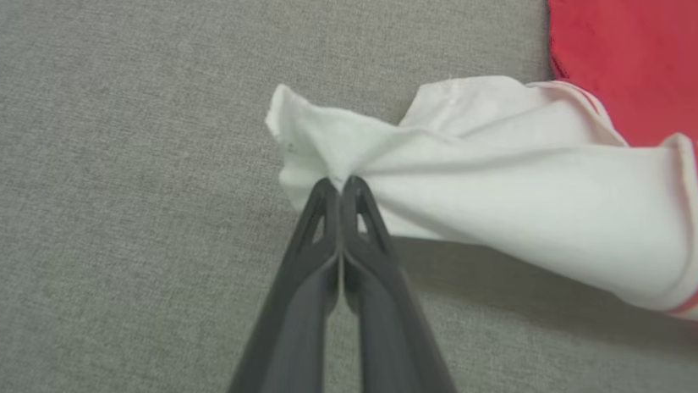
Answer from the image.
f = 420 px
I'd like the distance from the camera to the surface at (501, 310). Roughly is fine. It's roughly 16cm from the lens.
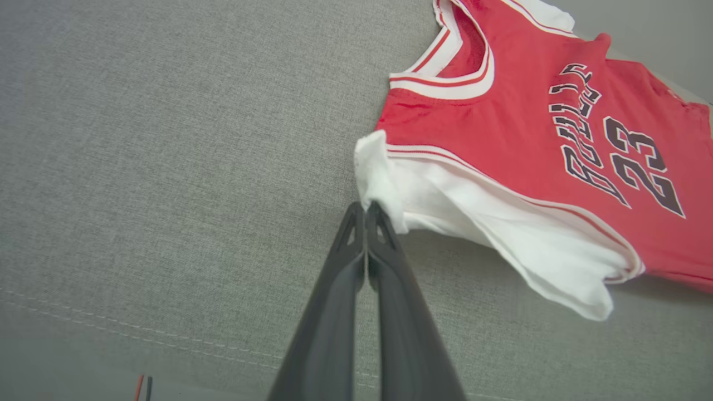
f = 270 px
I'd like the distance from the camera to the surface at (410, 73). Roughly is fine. It's roughly 22cm from the lens.
